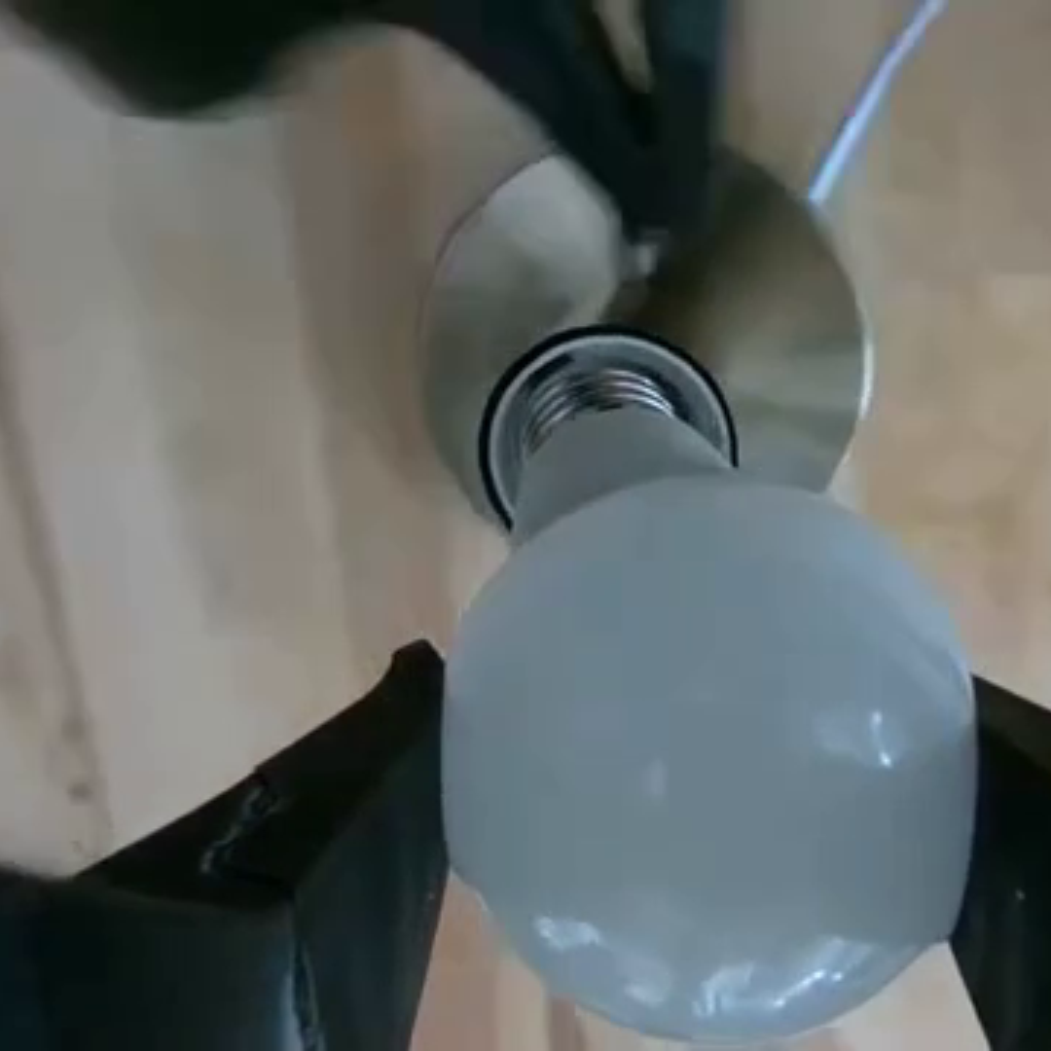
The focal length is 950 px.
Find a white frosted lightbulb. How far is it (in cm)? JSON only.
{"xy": [713, 745], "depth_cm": 8.3}
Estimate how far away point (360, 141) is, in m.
0.21
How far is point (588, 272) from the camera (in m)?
0.21
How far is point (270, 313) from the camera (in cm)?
22.4
